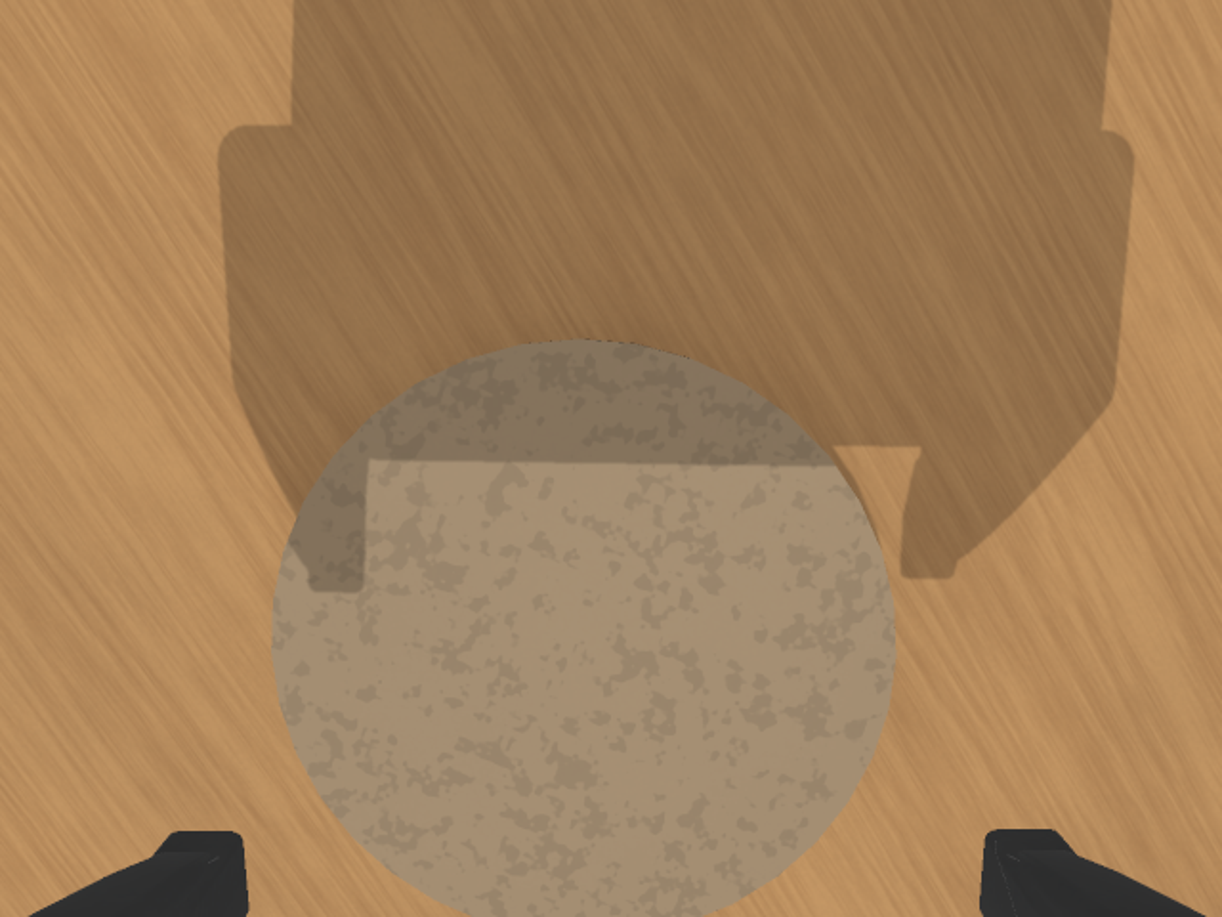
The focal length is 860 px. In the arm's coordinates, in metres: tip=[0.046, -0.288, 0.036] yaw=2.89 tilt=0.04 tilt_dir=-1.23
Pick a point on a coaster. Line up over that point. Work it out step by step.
Coaster: pixel (583, 635)
Going straight down, the gripper lands at: (618, 714)
Error right in the image ≈ -0.005 m
Error up in the image ≈ 0.013 m
Image right, in the arm's axes = (cos(yaw), sin(yaw)) = (cos(2.89), sin(2.89)) = (-0.969, 0.249)
Image up, in the arm's axes = (-sin(yaw), cos(yaw)) = (-0.249, -0.969)
Move = error right × image right + error up × image up = -0.005 × (-0.969, 0.249) + 0.013 × (-0.249, -0.969) = (0.002, -0.014) m
New position = tip + move = (0.046, -0.288) + (0.002, -0.014) = (0.048, -0.302) m
Distance to move = √(0.002² + (-0.014)²) = 0.014 m
Lined up to begin with (within 0.02 m)? 0.014 < 0.02, so yes
